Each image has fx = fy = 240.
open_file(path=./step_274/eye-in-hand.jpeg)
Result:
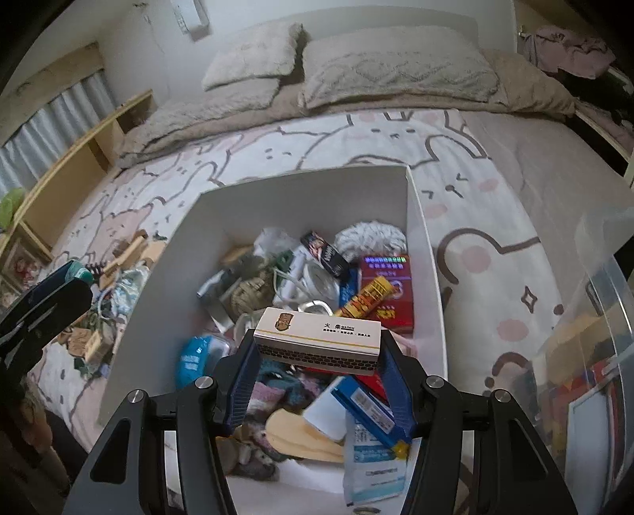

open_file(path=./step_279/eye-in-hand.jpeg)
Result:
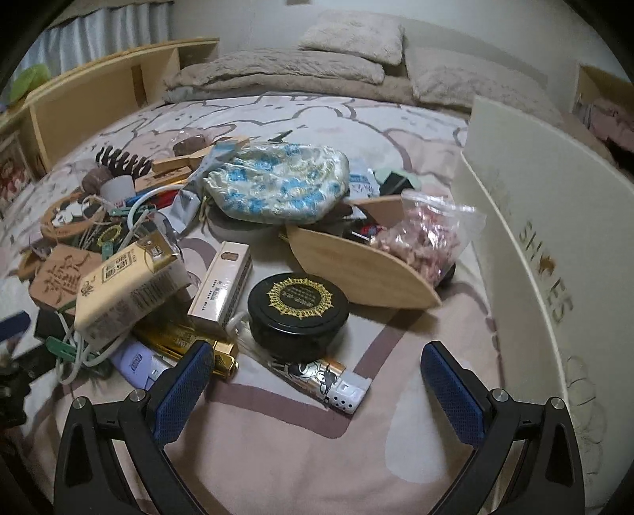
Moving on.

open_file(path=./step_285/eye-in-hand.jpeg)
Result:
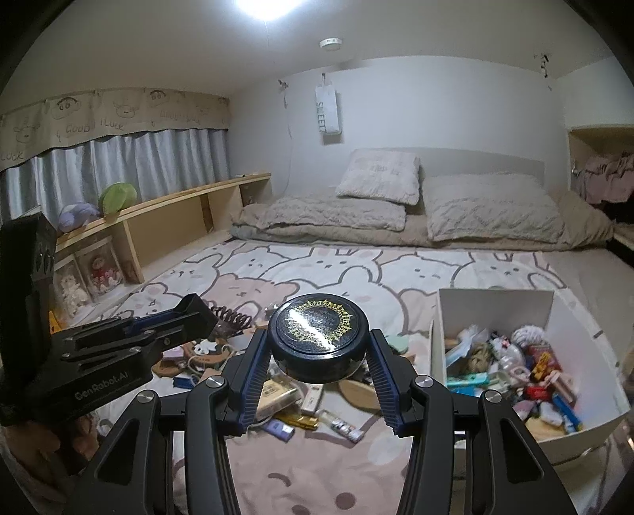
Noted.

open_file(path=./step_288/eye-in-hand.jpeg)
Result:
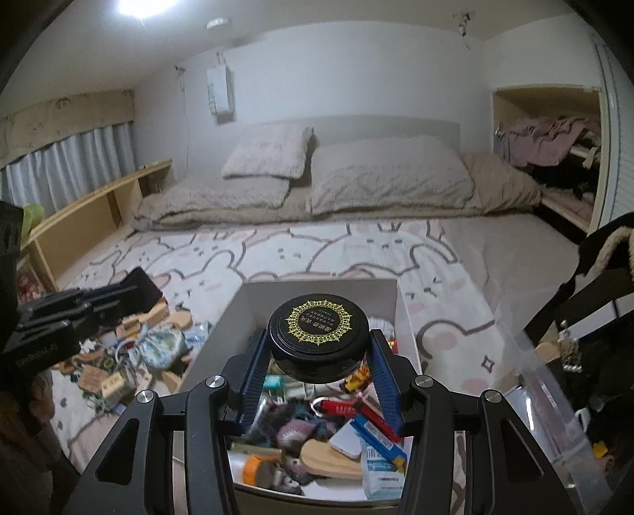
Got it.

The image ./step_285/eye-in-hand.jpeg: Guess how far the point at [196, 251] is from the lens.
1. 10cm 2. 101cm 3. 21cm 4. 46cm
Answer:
2
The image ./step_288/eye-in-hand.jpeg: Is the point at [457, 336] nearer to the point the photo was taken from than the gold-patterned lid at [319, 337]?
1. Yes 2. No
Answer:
2
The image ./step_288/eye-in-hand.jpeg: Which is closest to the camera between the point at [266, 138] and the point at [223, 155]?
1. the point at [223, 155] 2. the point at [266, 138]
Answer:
2
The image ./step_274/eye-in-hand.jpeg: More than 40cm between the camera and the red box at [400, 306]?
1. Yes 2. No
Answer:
2
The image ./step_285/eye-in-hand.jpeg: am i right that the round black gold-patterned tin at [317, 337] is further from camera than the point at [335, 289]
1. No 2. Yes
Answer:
1
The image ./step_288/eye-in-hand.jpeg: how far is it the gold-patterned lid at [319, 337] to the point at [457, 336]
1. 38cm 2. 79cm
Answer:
1
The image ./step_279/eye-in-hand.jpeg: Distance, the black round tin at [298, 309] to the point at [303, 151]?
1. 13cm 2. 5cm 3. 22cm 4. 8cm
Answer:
1
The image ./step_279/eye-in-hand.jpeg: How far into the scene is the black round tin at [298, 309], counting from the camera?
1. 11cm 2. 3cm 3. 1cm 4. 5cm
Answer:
1
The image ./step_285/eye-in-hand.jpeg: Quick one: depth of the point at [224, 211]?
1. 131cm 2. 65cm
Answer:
1
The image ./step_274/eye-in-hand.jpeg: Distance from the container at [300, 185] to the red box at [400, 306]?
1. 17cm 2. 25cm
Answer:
1
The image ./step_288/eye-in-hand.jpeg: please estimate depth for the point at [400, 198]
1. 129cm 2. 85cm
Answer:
2
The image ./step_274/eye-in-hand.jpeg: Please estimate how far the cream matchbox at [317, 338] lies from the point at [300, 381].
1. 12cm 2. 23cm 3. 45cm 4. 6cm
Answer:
1
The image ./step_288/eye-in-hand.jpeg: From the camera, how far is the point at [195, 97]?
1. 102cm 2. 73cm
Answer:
1
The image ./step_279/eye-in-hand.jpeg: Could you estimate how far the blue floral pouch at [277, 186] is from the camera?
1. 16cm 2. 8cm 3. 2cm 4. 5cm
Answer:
1
